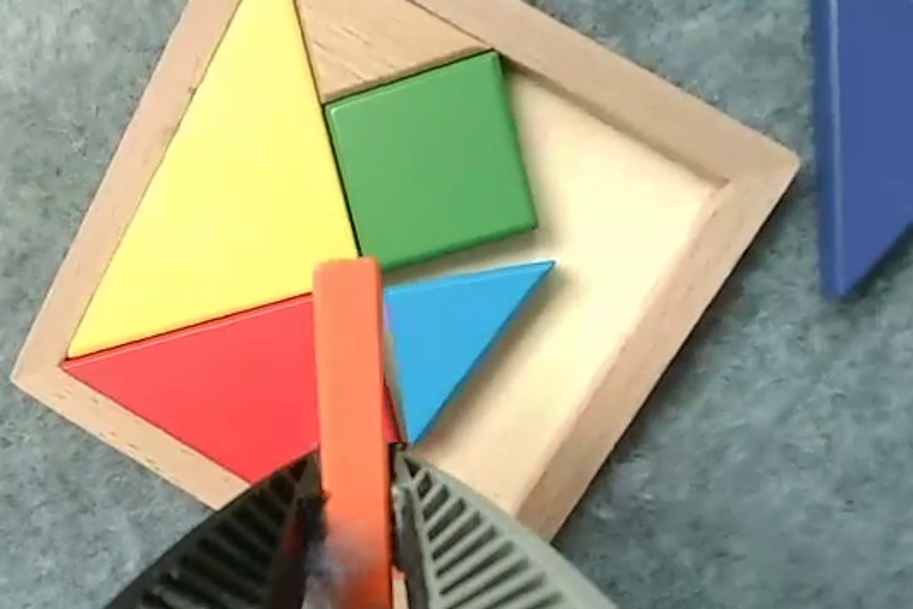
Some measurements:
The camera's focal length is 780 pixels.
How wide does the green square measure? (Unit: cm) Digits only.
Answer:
3.6
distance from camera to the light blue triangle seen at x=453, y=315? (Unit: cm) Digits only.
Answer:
15.6
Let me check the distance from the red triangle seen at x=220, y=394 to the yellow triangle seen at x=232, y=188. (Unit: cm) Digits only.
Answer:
4.3
